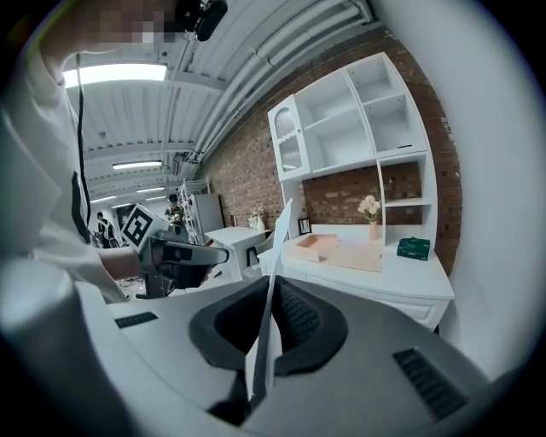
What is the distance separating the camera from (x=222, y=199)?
283.4cm

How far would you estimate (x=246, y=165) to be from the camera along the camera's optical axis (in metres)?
1.921

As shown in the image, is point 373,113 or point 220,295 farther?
point 373,113

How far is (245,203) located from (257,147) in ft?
3.034

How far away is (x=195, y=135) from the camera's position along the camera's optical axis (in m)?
2.553

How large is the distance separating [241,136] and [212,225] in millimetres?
1940

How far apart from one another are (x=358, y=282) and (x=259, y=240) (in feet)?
4.297

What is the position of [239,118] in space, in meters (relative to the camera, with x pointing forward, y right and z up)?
(1.849, -0.567, 1.659)

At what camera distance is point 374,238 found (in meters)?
0.731

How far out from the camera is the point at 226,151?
233.4cm

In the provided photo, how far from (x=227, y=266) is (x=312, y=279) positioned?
6.441 feet

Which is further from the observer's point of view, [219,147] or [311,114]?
[219,147]

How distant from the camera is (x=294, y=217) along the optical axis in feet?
3.817

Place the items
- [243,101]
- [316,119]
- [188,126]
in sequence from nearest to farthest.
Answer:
[316,119] → [243,101] → [188,126]

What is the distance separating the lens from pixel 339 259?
2.078 feet

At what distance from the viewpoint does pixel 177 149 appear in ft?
8.536

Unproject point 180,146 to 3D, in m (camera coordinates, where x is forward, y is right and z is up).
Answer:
(2.637, -2.357, 1.766)
